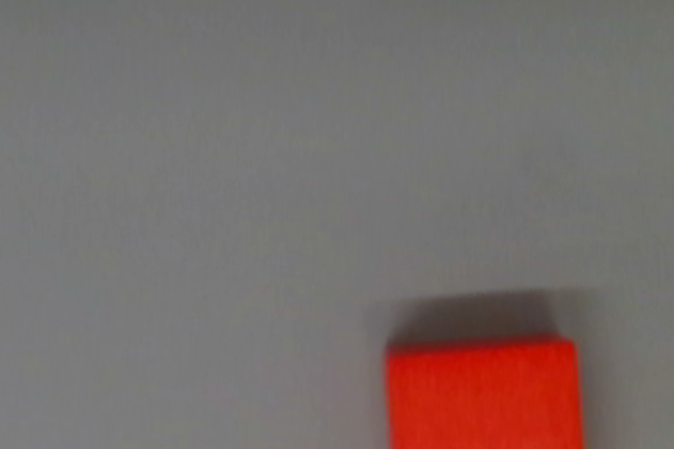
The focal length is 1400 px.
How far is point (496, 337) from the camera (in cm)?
35.0
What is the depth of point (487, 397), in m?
0.331
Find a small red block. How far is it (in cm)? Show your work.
Location: (484, 415)
Opposite edges: (393, 444), (581, 430)
Size in pixels = sqrt((581 - 393)**2 + (444 - 430)**2) = 189 px
Real size ~ 4.4 cm
Distance from the camera = focal length * real size / size in pixels = 1400 * 4.4 / 189 = 32.6 cm
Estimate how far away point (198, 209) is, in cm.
35.0
